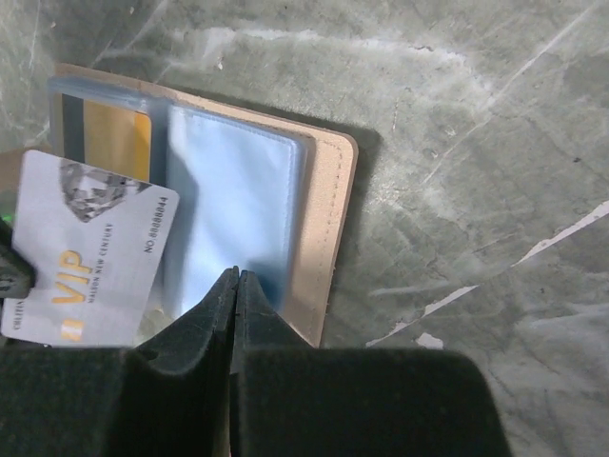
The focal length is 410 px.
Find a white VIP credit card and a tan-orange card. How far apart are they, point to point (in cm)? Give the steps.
White VIP credit card: pixel (87, 258), depth ≈ 16.3 cm
Tan-orange card: pixel (117, 140), depth ≈ 16.1 cm
Difference across the image ≈ 4.8 cm
Depth difference = 16.3 - 16.1 = 0.2 cm
Distance = √(difference across the image² + depth difference²) = √(4.8² + 0.2²) = 4.8 cm
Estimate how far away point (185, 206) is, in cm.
16.2
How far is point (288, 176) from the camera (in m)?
0.130
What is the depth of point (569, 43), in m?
0.087
